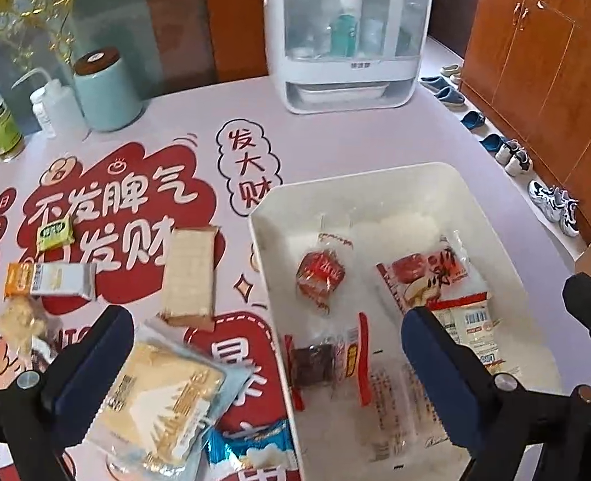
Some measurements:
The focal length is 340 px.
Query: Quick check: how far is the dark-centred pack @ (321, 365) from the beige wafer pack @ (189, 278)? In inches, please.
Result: 6 in.
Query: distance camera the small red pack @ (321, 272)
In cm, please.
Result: 33 cm.
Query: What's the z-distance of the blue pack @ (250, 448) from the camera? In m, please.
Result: 0.24 m.
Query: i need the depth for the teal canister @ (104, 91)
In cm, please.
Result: 44 cm.
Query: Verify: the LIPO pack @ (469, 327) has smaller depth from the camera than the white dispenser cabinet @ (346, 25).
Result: Yes.
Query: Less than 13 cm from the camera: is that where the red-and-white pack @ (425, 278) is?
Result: No.
